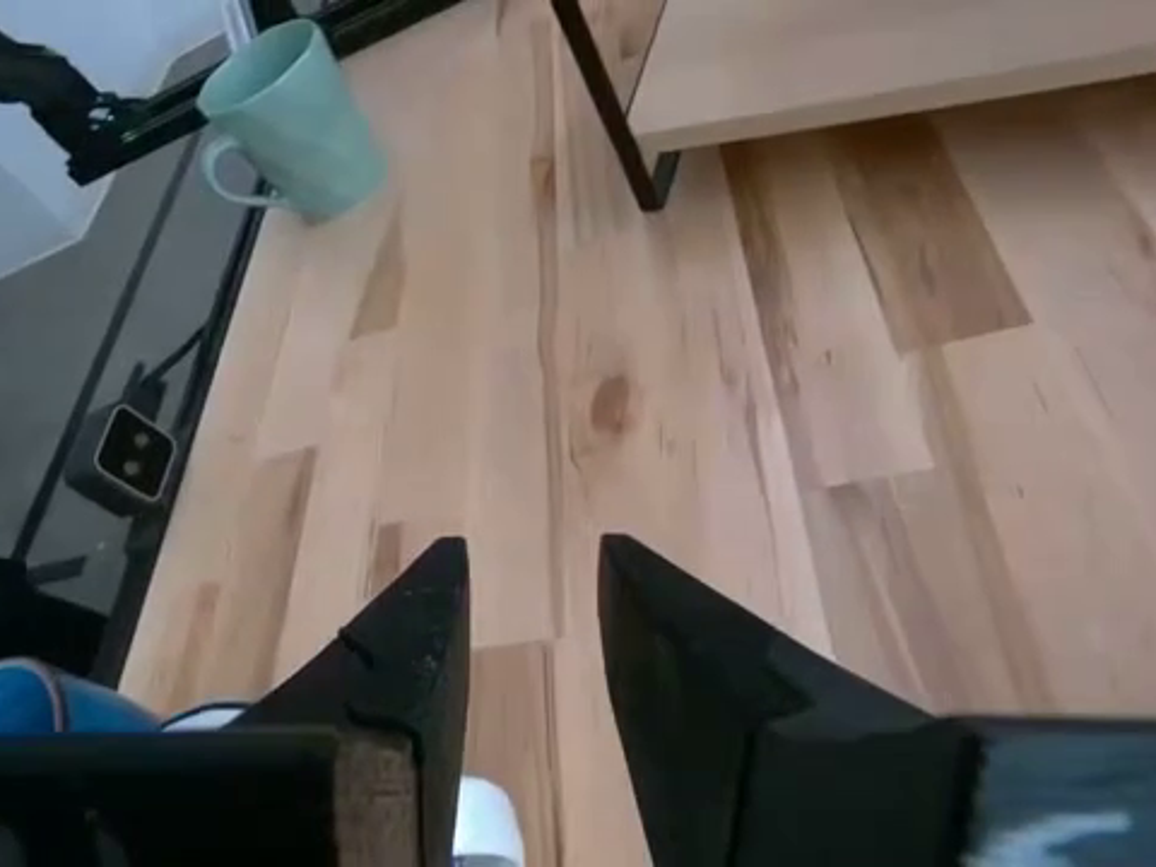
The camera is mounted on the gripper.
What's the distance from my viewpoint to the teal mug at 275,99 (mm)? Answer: Roughly 454mm.
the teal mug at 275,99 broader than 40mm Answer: Yes.
